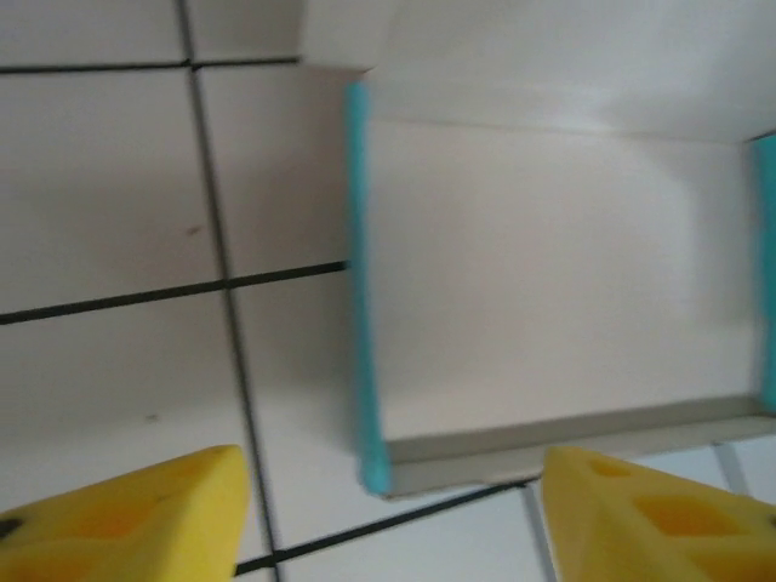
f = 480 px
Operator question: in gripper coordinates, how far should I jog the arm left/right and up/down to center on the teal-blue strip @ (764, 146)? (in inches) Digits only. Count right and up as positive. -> (8.1, 1.1)
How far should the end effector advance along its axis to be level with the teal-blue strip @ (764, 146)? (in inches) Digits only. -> 7.9
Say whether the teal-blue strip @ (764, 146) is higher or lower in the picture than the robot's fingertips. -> higher
